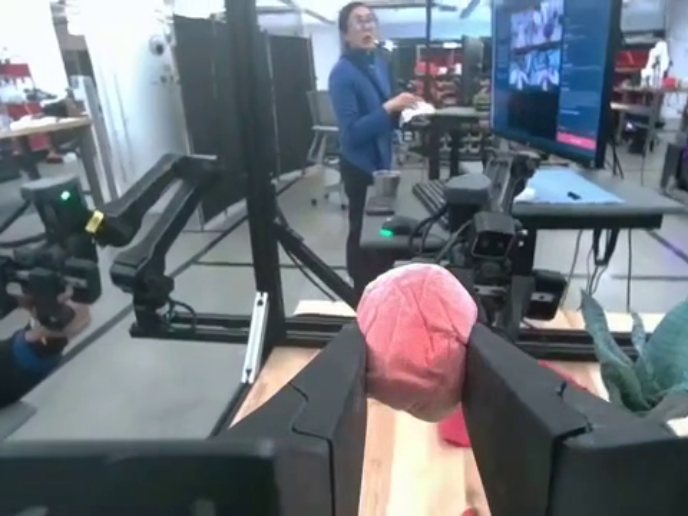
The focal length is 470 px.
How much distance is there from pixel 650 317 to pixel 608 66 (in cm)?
49.1

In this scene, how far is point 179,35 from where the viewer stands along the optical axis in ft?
11.856

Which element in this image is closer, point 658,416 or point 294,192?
point 658,416

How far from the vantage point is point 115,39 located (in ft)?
12.578

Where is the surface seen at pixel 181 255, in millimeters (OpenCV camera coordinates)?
(-1255, -16, 3667)

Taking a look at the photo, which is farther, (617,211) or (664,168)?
(664,168)

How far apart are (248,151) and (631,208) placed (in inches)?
35.10

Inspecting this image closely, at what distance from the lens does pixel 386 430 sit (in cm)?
63.7

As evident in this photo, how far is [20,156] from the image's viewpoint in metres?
3.733

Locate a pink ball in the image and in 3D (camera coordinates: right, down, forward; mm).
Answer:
[416,341], at (16, 18, 99)

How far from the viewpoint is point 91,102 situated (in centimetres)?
392.2

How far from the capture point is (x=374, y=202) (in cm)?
142.1

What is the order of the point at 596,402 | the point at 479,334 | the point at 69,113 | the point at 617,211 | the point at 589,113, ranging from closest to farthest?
1. the point at 596,402
2. the point at 479,334
3. the point at 589,113
4. the point at 617,211
5. the point at 69,113

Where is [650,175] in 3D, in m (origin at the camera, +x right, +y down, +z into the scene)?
(3.236, -0.871, 4.724)

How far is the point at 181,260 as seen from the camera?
3.602m

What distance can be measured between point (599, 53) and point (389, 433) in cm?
80.7

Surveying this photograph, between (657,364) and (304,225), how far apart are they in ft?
12.255

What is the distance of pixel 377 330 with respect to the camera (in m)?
0.102
